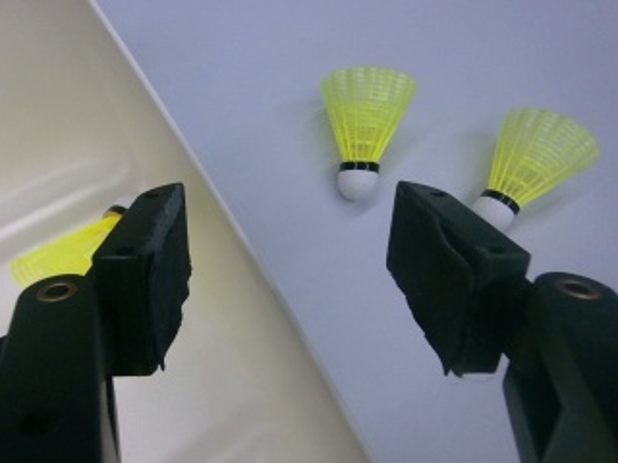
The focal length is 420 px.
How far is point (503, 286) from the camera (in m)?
0.07
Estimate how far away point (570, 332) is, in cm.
6.1
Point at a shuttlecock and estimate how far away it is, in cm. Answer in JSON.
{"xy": [545, 149], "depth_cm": 26.9}
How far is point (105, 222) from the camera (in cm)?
24.5
